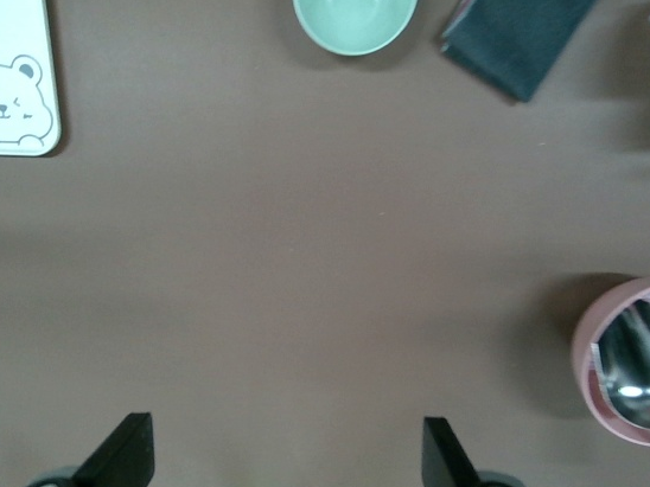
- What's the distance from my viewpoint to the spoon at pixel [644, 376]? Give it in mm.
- Estimated at 509 millimetres.
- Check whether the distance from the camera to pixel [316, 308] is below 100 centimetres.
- Yes
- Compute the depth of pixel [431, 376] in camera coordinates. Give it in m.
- About 0.589 metres.
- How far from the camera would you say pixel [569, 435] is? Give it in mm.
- It's about 599 millimetres away.
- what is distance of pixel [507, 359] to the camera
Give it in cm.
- It's roughly 58.0 centimetres from the lens.
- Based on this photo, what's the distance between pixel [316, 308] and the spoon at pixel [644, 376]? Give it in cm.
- It's about 38.3 centimetres.
